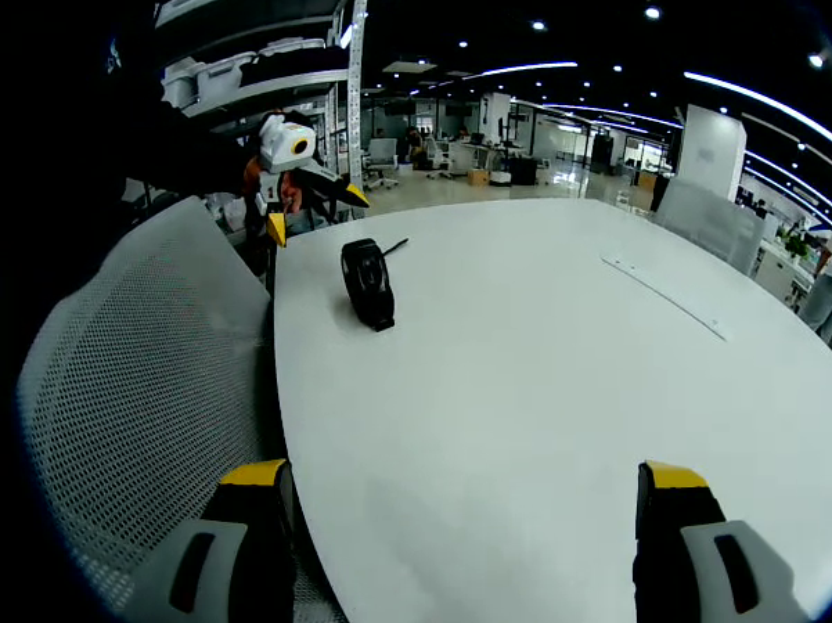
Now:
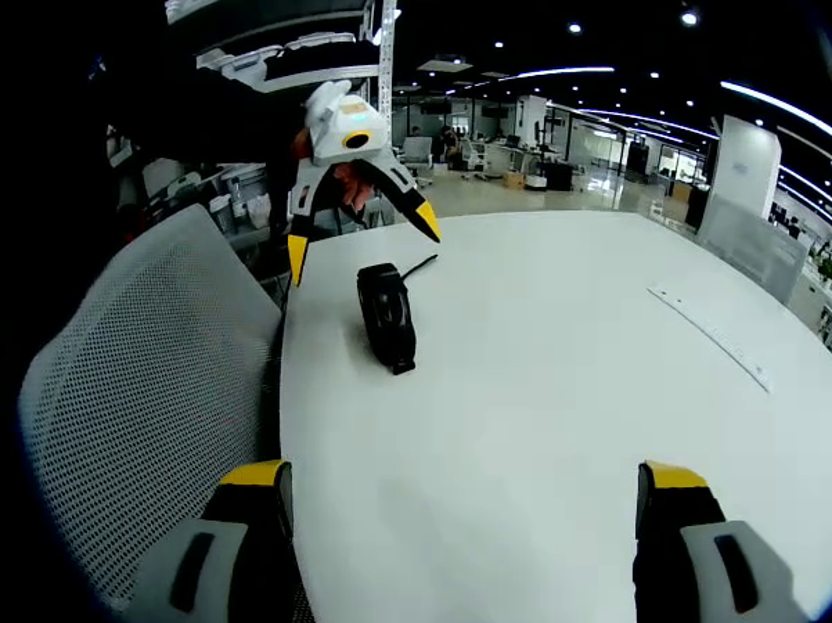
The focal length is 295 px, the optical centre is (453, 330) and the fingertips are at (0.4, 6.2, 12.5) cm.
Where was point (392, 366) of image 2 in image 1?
[374, 325]
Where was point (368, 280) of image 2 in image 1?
[351, 253]
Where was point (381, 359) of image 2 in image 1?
[364, 320]
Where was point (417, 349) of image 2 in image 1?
[395, 313]
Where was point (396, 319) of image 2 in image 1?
[377, 281]
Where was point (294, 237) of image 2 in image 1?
[274, 214]
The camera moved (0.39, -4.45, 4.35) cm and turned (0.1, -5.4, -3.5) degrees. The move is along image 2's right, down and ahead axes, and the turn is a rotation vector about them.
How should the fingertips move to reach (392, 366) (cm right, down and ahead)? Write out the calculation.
In image 1: (374, 325)
Lens distortion: small
Corrected for the turn = (374, 325) rotated by (-0.1, 5.4, 3.5) degrees = (404, 322)
Shift in y = 322 - 366 = -44 px
Pixels from centre = 322 - 330 = -8 px
Depth = (focal length · move down - pixels from centre · move ahead) / shift = (295 · (-4.45) - (-8) · 4.35) / (-44) = (-1312.75 - (-34.8)) / (-44) = -1277.95 / (-44) = 29.0 cm
Right of the camera = (x - centre x) · depth / focal length = (392 - 453) · 29.0 / 295 = -6.0 cm
Down from the camera = (y - centre y) · depth / focal length = (366 - 330) · 29.0 / 295 = 3.5 cm
Offset = (right, down, depth) - fingertips = (-6.0, 3.5, 29.0) - (0.4, 6.2, 12.5) = (-6.4, -2.7, 16.5) cm
Between the fingers? no
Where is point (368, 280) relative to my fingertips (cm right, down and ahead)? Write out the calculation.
In image 1: (351, 253)
Lens distortion: too large to triangulate
Estimated depth ≈ 27.6 cm
Right of the camera ≈ -8.2 cm
Down from the camera ≈ -4.9 cm
Offset = (right, down, depth) - fingertips = (-8.2, -4.9, 27.6) - (0.4, 6.2, 12.5) = (-8.6, -11.1, 15.1) cm
Between the fingers? no
